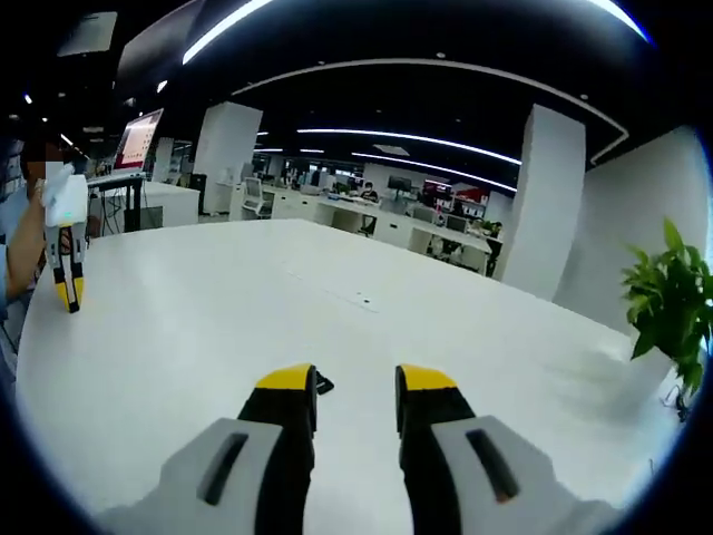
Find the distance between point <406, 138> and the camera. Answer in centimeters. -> 380.8cm
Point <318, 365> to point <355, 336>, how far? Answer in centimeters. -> 8.6cm
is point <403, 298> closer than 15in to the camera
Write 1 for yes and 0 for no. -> 0
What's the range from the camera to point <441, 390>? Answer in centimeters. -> 8.1cm
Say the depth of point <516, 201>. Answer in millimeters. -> 2112mm
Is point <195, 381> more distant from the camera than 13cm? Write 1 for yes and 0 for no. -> 1
